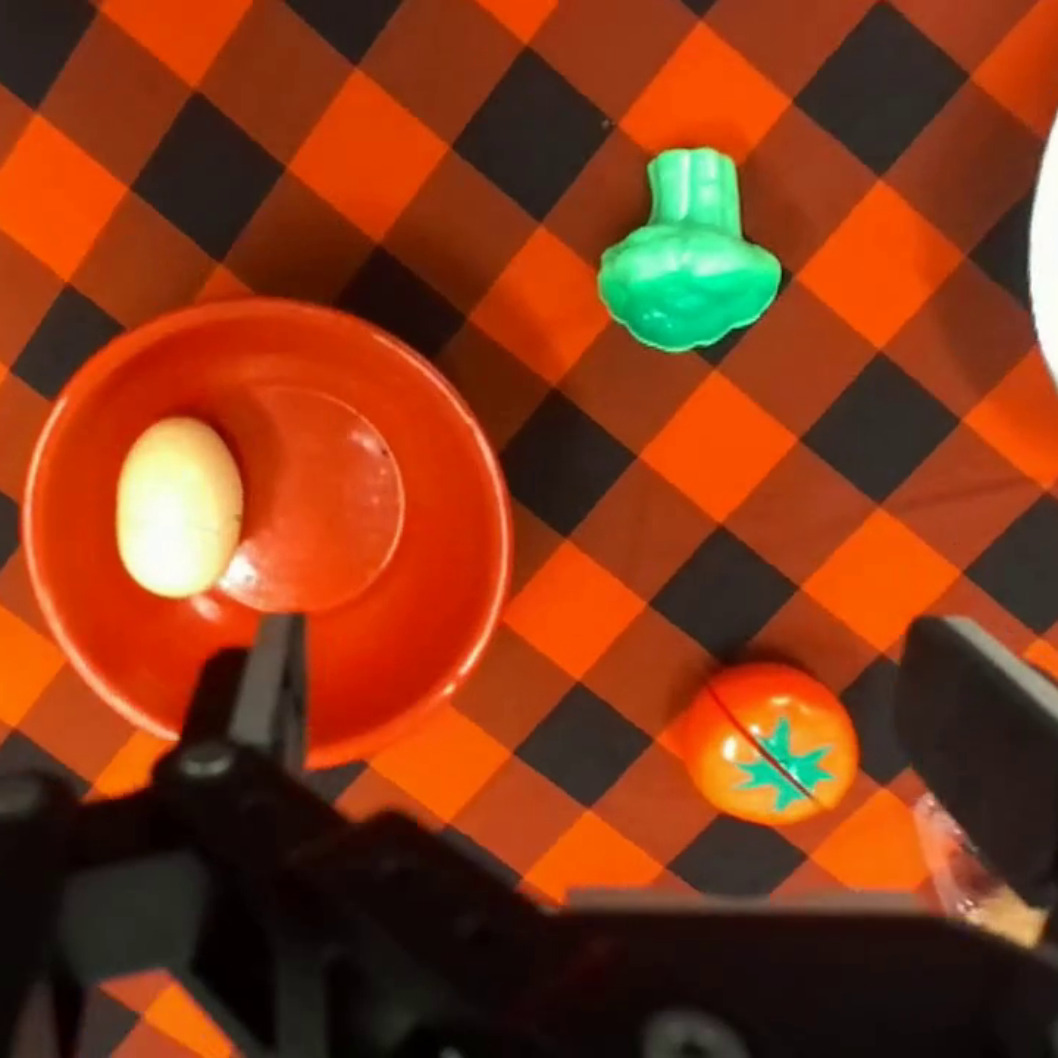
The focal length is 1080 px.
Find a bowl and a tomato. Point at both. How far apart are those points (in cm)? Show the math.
Bowl: pixel (409, 516), depth ≈ 39.6 cm
Tomato: pixel (773, 742), depth ≈ 36.8 cm
Difference in the image plane ≈ 14.7 cm
Depth difference = 39.6 − 36.8 = 2.8 cm
Total distance = √(difference in the image plane² + depth difference²) = √(14.7² + 2.8²) = 15.0 cm
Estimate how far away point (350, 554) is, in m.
0.41
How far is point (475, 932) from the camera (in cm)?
8.6
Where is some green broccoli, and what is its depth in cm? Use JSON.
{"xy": [692, 271], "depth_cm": 32.2}
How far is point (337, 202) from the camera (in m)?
0.37
